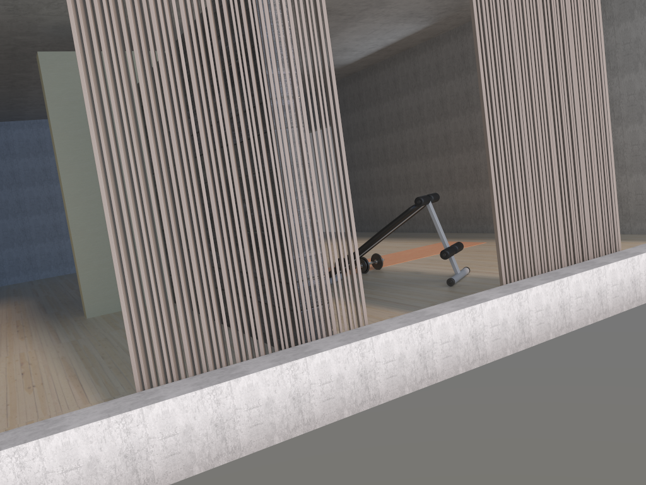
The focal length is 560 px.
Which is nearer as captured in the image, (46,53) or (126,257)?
(126,257)

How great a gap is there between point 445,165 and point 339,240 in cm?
580

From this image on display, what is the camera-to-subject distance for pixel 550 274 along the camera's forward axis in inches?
127

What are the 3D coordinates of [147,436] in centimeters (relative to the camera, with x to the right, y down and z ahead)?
(-63, 69, 200)

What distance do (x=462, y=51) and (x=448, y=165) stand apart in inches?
60.7

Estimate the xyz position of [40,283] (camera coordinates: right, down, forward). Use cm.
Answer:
(-459, 67, 910)

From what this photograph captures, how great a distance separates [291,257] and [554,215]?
1.77m

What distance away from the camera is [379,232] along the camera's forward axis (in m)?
4.83

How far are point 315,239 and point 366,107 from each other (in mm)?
7310

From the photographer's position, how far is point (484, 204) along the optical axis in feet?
24.7

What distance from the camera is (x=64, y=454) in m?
1.87

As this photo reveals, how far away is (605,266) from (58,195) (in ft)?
30.6

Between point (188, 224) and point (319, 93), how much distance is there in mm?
852

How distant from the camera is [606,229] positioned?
3.61m

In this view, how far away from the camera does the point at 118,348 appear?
157 inches

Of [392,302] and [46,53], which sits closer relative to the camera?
[392,302]

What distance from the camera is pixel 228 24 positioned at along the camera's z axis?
2.33 metres

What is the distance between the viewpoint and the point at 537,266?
331cm

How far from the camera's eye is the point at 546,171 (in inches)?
131

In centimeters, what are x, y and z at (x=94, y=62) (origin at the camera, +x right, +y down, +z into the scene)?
(-86, -68, 211)

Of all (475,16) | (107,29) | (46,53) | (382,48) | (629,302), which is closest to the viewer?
(107,29)

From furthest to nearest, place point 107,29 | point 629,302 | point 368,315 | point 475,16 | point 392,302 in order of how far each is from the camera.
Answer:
point 392,302
point 368,315
point 629,302
point 475,16
point 107,29

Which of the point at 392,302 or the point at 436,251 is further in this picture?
the point at 436,251
